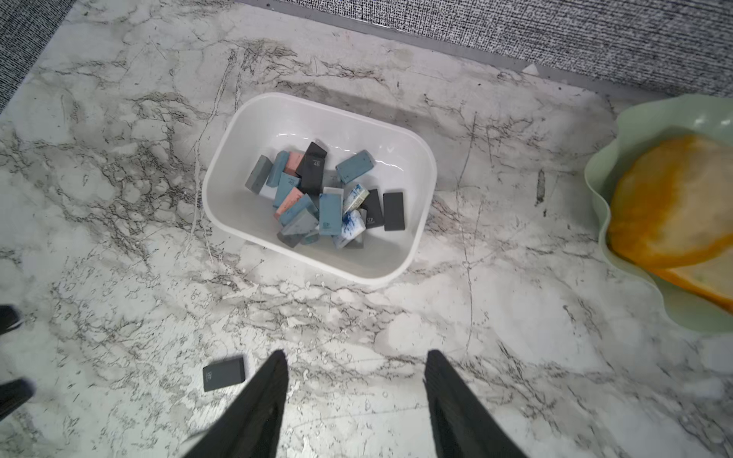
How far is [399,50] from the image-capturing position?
394 millimetres

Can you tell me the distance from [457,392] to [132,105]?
22.00 inches

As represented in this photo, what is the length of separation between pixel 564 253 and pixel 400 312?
208 mm

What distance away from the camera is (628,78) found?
324 mm

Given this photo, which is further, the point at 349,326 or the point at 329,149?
the point at 329,149

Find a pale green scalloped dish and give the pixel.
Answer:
[598, 190]

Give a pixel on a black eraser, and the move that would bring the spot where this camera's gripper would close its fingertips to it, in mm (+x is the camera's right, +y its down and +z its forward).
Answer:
[223, 373], offset (-157, 116, 207)

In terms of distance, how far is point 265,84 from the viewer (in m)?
0.400

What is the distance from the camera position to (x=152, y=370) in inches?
12.41

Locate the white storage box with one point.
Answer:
(317,118)

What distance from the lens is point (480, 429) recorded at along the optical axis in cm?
6.0

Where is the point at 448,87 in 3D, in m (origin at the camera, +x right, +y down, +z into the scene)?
(0.133, -0.182, 0.373)

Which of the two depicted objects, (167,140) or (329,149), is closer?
(329,149)

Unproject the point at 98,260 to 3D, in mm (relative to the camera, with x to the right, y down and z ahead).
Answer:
(-358, 50, 355)

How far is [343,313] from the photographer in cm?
31.4

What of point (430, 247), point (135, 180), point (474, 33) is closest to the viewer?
point (430, 247)

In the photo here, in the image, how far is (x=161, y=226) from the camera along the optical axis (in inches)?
14.15

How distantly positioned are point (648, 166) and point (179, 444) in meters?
0.585

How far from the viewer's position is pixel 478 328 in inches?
11.73

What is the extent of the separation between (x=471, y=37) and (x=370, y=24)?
5.99 inches
